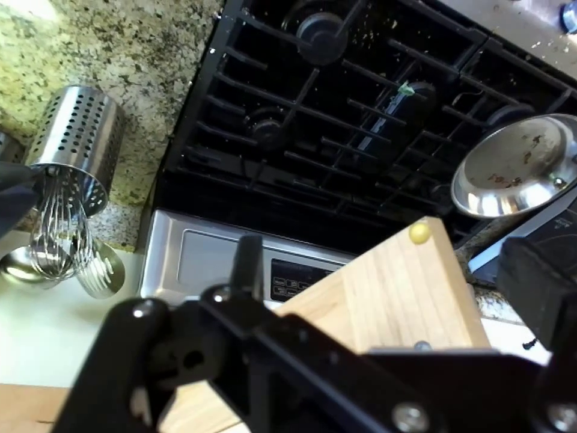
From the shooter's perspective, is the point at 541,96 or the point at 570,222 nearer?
the point at 541,96

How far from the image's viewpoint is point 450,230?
105.4 centimetres

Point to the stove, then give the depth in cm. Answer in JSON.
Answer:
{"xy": [335, 121], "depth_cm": 77.4}

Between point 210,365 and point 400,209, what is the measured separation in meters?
0.910

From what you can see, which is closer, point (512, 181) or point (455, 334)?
point (455, 334)

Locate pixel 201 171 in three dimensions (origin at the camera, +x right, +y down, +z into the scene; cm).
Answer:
(-16.6, -8.7, 85.0)

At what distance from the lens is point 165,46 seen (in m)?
0.666

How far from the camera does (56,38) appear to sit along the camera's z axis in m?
0.643

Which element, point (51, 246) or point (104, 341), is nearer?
point (104, 341)

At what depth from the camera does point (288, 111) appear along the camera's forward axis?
754 millimetres

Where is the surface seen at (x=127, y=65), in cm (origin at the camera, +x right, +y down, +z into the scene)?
(-24.7, -23.2, 68.4)

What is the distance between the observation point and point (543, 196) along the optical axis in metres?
0.909

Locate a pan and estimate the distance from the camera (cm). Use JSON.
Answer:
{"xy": [522, 162], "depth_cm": 87.8}

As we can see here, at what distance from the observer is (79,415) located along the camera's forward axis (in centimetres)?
7.6

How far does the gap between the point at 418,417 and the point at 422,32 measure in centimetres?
70.9

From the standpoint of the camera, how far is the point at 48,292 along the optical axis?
734mm

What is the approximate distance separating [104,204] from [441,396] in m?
0.653

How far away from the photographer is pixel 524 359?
9.3 cm

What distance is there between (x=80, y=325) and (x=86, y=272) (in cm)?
12.4
